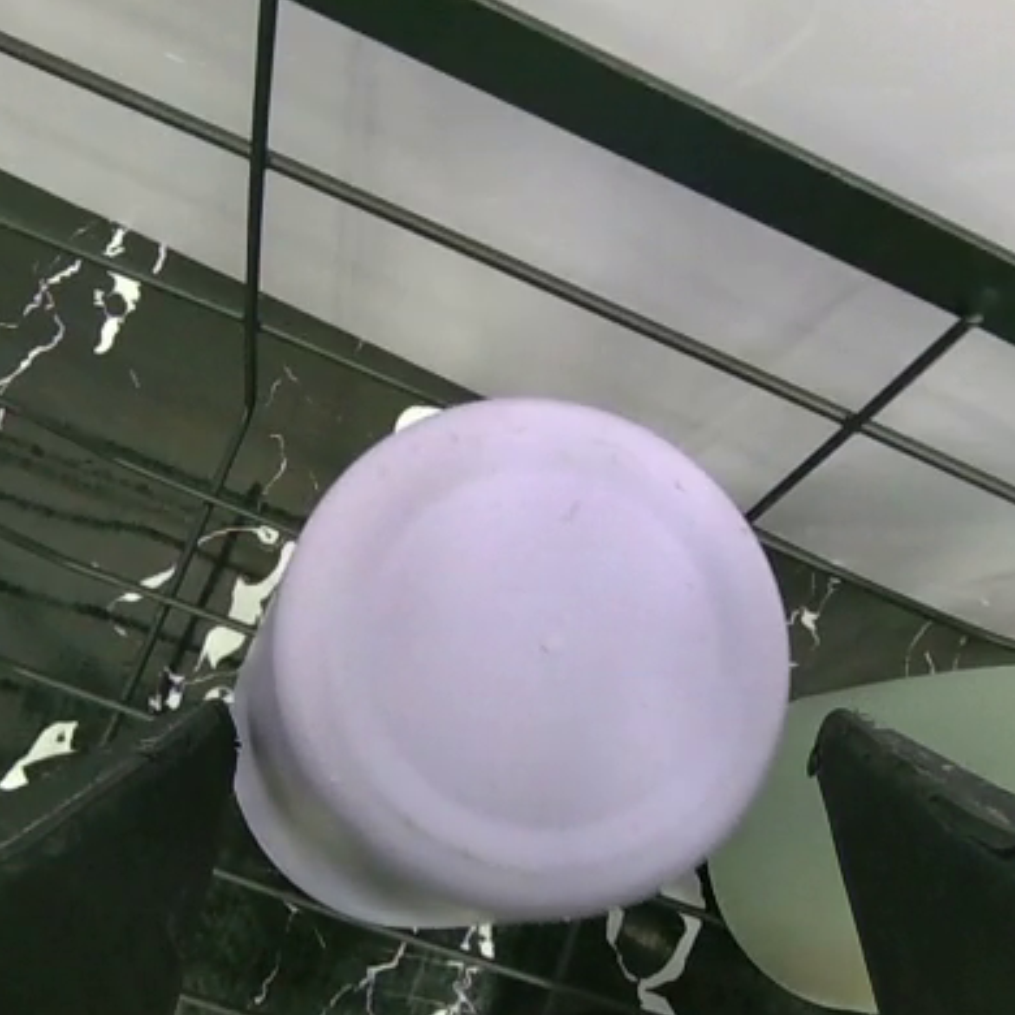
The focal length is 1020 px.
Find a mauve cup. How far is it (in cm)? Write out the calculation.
Position in the image: (514, 696)
Edge pixels: (511, 402), (511, 920)
Apparent size = 920 - 402 = 518 px
Real size ≈ 5.9 cm
Distance = focal length · real size / apparent size = 1020 · 5.9 / 518 = 11.6 cm
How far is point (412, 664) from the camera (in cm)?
10.9
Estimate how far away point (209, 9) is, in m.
0.19
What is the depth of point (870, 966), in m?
0.13
